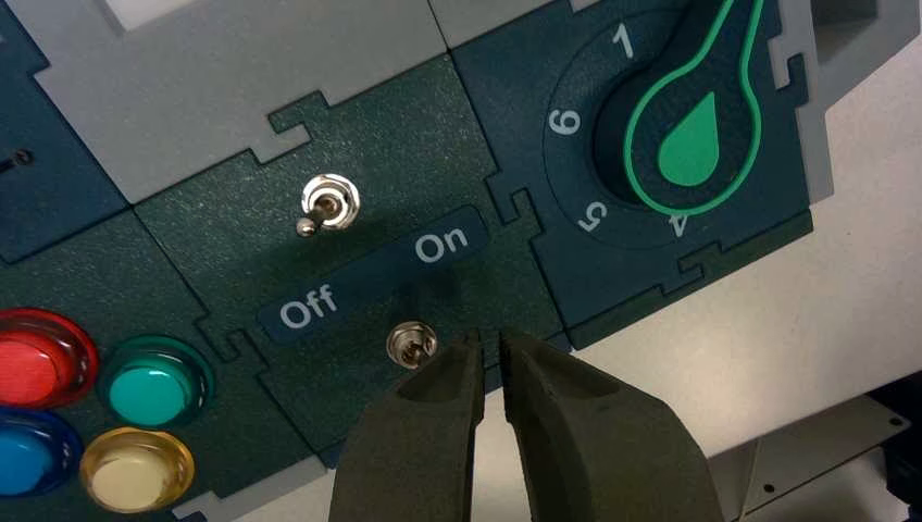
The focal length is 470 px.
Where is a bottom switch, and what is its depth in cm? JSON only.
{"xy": [411, 344], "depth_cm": 15.4}
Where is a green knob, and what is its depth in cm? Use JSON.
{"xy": [696, 121], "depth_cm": 12.7}
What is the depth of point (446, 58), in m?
0.13
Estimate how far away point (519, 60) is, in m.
0.13
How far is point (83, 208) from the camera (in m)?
0.13
